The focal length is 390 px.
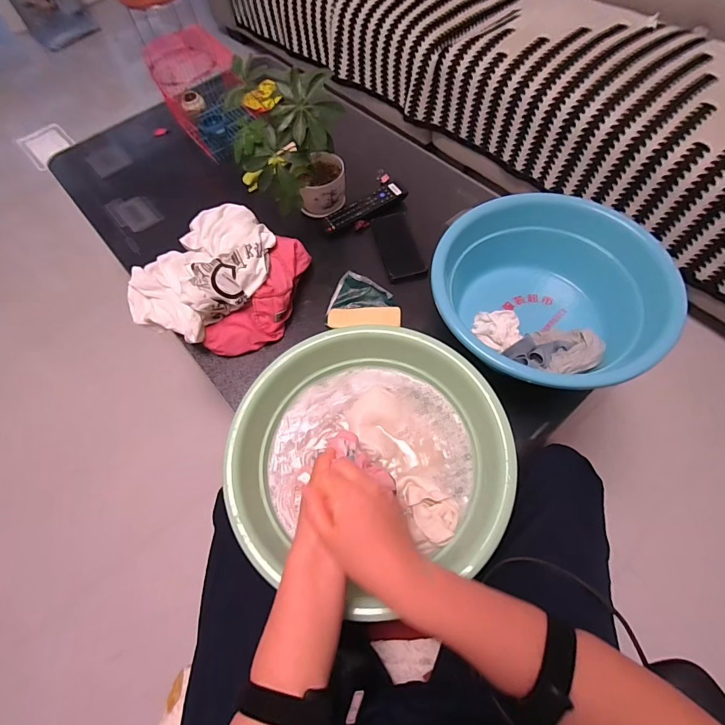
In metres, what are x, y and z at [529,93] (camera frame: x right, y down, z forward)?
(0.477, -0.770, 1.103)

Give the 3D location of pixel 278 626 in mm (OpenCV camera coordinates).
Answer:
(-71, 222, 325)

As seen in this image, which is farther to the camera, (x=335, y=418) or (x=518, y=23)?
(x=518, y=23)

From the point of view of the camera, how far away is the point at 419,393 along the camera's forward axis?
57.1cm

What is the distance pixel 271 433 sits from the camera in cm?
54.9

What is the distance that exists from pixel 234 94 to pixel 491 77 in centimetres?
88.8

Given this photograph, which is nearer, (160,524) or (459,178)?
(459,178)

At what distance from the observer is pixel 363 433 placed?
0.55m

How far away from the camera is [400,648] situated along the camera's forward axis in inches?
19.36

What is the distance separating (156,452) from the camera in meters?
1.95

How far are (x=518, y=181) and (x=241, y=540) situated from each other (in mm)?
1319

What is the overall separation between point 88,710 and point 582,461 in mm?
2260

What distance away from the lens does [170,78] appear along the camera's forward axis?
5.862ft

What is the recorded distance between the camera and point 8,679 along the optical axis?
1.47 metres

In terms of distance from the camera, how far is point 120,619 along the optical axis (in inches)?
72.06

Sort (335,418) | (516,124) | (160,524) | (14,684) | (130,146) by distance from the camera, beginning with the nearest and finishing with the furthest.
(335,418)
(130,146)
(516,124)
(14,684)
(160,524)

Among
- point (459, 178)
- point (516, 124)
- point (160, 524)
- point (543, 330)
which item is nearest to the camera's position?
point (543, 330)

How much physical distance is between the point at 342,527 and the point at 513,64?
1.36m

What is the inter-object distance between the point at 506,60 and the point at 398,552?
1370mm

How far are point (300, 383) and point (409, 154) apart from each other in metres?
0.64

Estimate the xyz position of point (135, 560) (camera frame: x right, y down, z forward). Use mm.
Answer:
(-1118, 974, 1901)

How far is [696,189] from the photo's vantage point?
0.91 meters

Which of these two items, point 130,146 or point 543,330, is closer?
point 543,330
